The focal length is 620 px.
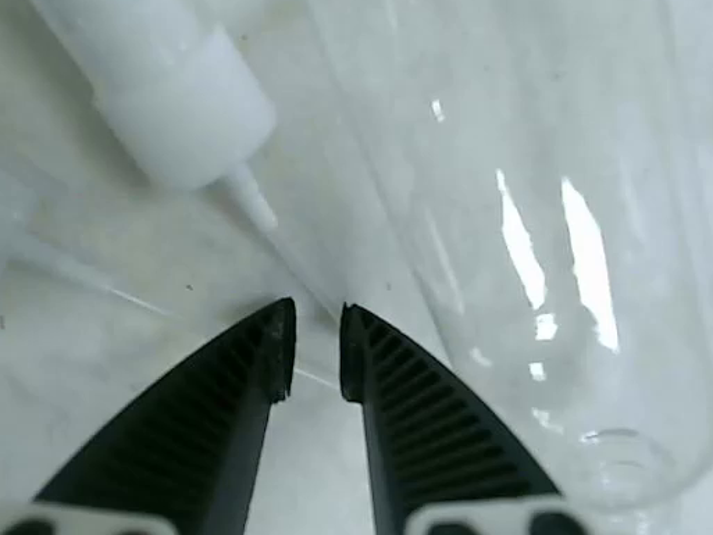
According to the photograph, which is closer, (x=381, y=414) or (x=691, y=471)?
(x=381, y=414)

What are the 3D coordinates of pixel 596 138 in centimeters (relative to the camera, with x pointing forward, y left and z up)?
(12.9, -4.9, 2.6)

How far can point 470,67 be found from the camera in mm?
122

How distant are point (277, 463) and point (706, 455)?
106 mm

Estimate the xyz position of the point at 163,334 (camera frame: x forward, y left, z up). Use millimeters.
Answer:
(135, 42, -14)

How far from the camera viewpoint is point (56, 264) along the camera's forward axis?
0.415 ft

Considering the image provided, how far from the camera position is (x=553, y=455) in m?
0.16

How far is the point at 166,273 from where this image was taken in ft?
0.43

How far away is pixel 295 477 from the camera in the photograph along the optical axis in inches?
5.95

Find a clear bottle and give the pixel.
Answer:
(537, 202)

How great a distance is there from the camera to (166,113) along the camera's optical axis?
107 millimetres

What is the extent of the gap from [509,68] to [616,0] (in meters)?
0.02

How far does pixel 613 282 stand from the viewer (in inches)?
5.54

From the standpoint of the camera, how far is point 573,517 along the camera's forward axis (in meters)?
0.08

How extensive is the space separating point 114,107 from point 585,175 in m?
0.09

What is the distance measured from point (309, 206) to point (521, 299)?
0.171 feet

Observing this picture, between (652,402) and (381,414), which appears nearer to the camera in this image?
(381,414)
